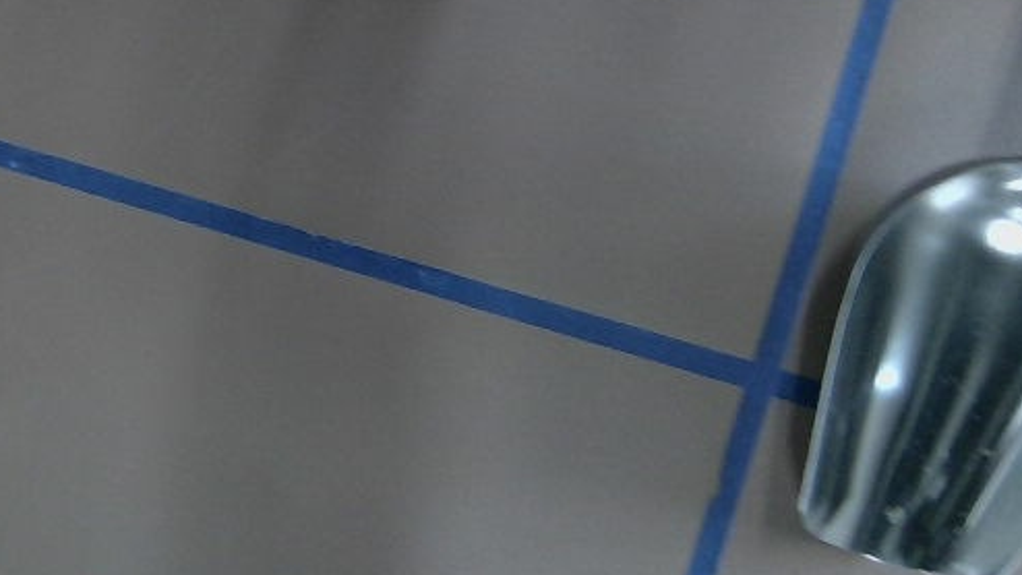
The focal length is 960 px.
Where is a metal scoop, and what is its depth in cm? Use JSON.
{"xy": [921, 451], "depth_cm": 31.7}
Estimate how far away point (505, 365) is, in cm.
35.1
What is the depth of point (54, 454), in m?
0.363
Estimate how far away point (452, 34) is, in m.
0.356
